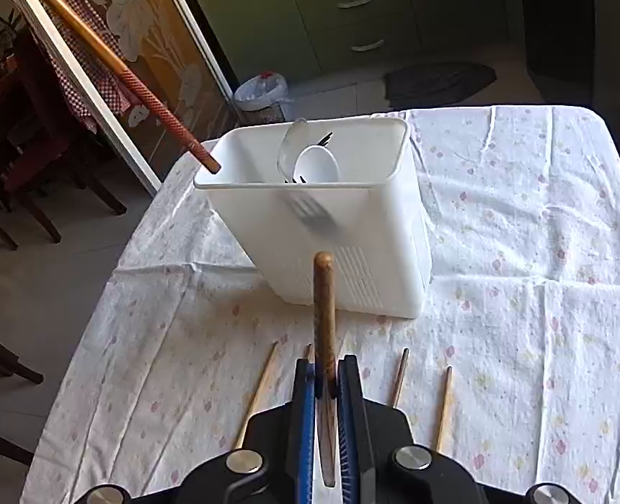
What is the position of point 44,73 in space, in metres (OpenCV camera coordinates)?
(-1.036, -0.702, 1.409)

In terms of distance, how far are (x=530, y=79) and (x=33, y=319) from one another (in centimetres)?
246.0

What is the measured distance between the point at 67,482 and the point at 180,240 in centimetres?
31.0

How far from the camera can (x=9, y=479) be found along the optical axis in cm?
127.5

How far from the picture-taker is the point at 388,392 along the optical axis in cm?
32.4

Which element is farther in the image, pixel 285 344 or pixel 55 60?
pixel 55 60

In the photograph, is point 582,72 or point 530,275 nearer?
point 530,275

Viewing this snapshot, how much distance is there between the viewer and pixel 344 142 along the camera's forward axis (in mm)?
293

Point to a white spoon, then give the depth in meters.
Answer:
(317,165), 0.273 meters

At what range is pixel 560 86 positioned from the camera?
1.201 metres

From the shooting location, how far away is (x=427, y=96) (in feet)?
5.800

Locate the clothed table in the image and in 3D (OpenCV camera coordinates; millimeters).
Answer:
(539, 239), at (205, -12, 361)

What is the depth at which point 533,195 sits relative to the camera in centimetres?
39.2

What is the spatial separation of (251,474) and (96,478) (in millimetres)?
380

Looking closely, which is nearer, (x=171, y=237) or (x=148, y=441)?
(x=148, y=441)

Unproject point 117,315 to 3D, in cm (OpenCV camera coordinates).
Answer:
(-22.5, 7.3, 48.1)

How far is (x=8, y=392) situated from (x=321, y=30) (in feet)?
6.848

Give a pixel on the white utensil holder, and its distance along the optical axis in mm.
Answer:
[359,239], 286 mm

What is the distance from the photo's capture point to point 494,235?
382 millimetres

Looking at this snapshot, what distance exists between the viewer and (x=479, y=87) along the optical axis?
1.709 meters
